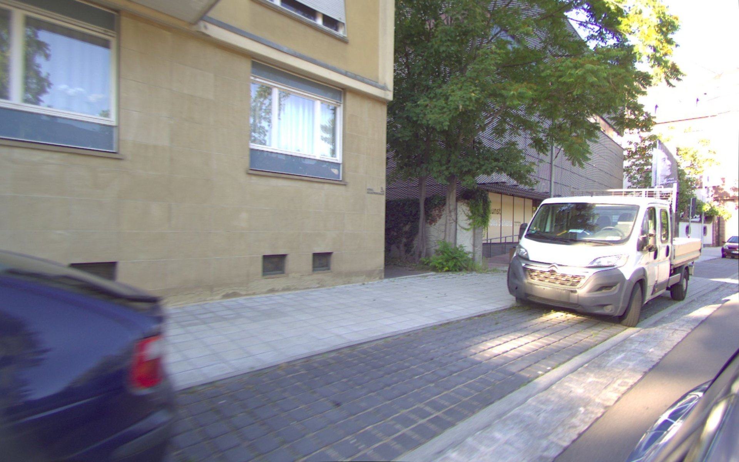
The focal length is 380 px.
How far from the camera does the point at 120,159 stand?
229 inches

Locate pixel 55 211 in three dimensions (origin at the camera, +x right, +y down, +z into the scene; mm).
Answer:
(-4299, -195, 5307)

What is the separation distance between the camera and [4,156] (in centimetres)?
495

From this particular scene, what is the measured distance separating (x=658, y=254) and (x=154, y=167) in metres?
8.79

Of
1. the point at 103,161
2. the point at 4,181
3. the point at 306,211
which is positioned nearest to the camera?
the point at 4,181

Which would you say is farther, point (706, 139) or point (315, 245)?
point (706, 139)

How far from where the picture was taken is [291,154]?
8.07 metres

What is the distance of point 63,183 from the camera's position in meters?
5.37

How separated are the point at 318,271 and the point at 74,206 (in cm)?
451

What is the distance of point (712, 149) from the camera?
3727cm

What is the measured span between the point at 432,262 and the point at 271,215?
19.1 feet

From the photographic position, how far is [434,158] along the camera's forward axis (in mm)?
11511

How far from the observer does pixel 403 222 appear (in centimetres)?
1399

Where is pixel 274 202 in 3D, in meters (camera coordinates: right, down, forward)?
(-1.80, -0.46, 7.67)

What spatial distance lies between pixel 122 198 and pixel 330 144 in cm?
463

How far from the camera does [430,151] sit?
44.6 feet

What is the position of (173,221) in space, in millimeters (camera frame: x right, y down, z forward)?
(-3191, -73, 6376)

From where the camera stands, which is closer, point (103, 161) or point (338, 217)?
point (103, 161)

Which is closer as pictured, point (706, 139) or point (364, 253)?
point (364, 253)

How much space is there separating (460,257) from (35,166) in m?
9.93

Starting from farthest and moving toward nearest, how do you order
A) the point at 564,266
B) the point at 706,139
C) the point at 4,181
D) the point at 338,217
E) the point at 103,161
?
1. the point at 706,139
2. the point at 338,217
3. the point at 564,266
4. the point at 103,161
5. the point at 4,181

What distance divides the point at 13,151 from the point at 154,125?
1.78 metres

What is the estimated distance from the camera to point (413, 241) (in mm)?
13705
